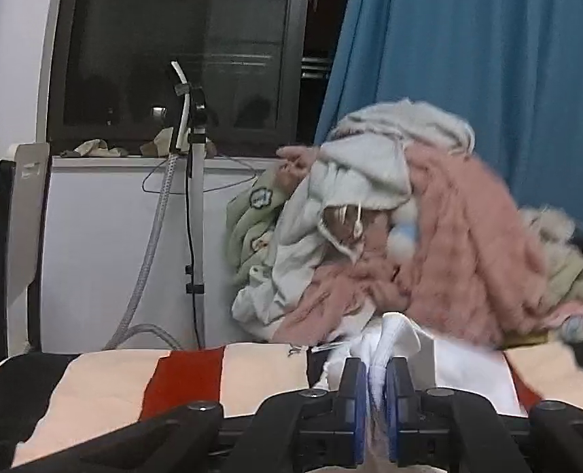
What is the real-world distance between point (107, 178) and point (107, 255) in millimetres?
257

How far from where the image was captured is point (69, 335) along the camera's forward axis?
168.1 centimetres

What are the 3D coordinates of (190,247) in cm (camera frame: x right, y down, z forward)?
(-29.1, 3.0, 143.2)

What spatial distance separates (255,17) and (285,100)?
0.334 m

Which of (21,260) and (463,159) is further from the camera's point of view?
(463,159)

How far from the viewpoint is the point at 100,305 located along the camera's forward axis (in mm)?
1676

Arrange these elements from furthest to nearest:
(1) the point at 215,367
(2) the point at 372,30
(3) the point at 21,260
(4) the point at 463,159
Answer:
(2) the point at 372,30 > (4) the point at 463,159 > (3) the point at 21,260 > (1) the point at 215,367

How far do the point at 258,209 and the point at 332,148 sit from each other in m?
0.282

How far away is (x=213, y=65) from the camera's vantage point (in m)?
1.740

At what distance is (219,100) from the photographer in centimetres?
176.3

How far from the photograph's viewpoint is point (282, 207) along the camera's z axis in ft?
4.593

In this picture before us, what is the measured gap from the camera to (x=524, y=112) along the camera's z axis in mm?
1681

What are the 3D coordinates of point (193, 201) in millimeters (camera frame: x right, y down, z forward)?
(-273, -95, 1376)

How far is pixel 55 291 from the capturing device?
1653 mm

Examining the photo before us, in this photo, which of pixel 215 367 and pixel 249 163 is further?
pixel 249 163

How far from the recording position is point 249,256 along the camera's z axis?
4.793 ft

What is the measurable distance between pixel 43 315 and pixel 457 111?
65.16 inches

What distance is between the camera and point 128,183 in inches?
64.06

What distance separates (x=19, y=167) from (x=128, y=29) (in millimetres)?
941

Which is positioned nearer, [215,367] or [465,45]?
[215,367]

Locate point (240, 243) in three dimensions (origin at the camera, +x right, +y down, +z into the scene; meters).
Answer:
(-0.151, 0.020, 1.497)

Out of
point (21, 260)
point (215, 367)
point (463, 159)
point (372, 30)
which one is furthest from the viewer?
point (372, 30)

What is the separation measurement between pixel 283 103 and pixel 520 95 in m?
0.879
